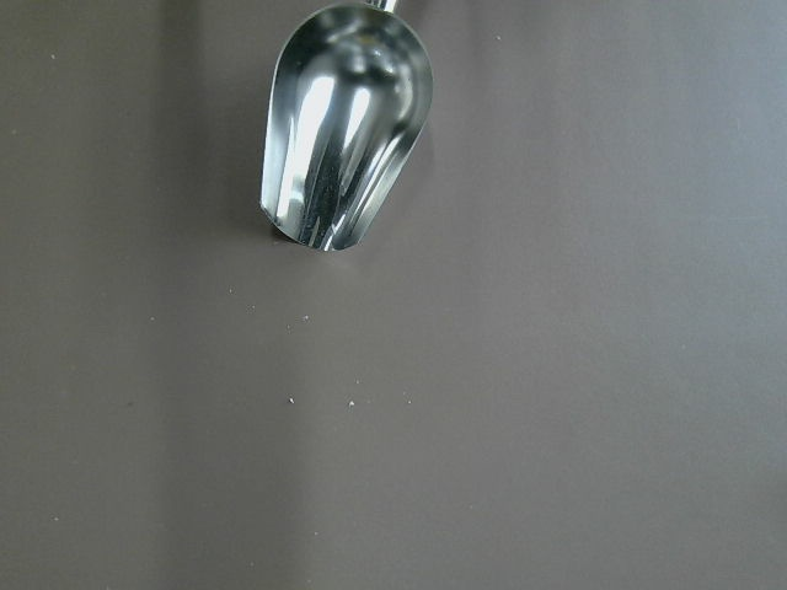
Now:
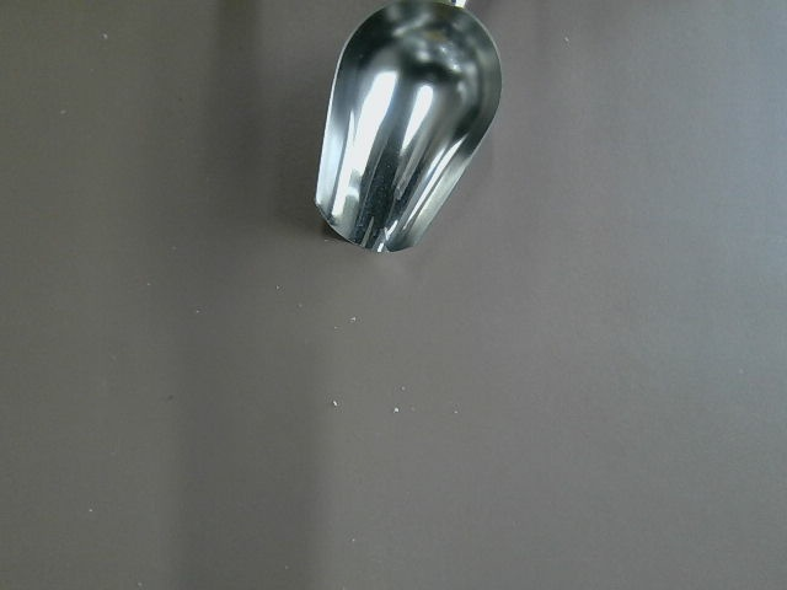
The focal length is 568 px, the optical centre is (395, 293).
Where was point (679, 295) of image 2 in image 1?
[619, 278]
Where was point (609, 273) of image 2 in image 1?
[550, 260]
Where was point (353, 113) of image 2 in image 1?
[293, 118]
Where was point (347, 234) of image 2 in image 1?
[295, 235]
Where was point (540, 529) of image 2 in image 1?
[497, 512]
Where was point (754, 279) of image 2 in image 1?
[690, 259]
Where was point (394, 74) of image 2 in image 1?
[331, 79]
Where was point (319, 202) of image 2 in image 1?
[264, 205]
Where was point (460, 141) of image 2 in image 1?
[397, 140]
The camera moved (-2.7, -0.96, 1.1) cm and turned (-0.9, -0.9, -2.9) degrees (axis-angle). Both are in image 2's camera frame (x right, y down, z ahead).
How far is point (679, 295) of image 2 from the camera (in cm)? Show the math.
Same point in image 1: (619, 278)
Lens distortion: small
With the camera's turn undone = (619, 278) rotated by (0.9, 0.9, 2.9) degrees = (630, 281)
Shift in x = 630 − 679 = -49 px
Pixels from centre = 630 − 395 = 235 px
Depth = (focal length × move right − pixels from centre × move ahead) ÷ shift = (568 × (-2.7) − 235 × 1.1) ÷ (-49) = (-1533.6 − 258.5) ÷ (-49) = -1792.1 ÷ (-49) = 36.6 cm
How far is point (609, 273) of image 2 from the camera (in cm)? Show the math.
Same point in image 1: (550, 260)
Lens distortion: small
With the camera's turn undone = (550, 260) rotated by (0.9, 0.9, 2.9) degrees = (561, 259)
Shift in x = 561 − 609 = -48 px
Pixels from centre = 561 − 395 = 166 px
Depth = (focal length × move right − pixels from centre × move ahead) ÷ shift = (568 × (-2.7) − 166 × 1.1) ÷ (-48) = (-1533.6 − 182.6) ÷ (-48) = -1716.2 ÷ (-48) = 35.8 cm
